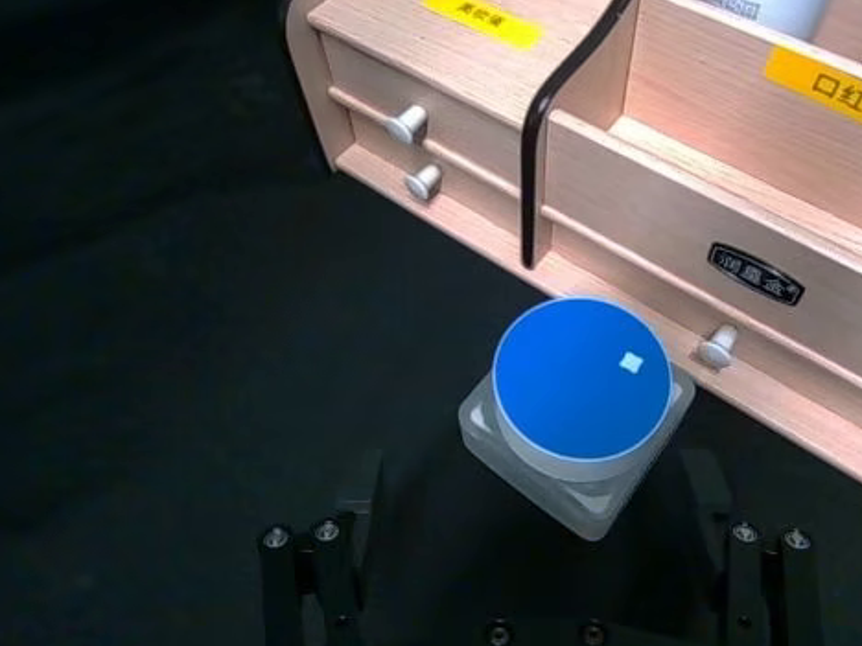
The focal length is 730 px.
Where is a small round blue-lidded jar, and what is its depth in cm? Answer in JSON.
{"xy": [581, 367], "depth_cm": 21.8}
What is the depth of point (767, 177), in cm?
26.6
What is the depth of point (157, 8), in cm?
41.5
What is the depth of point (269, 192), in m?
0.33
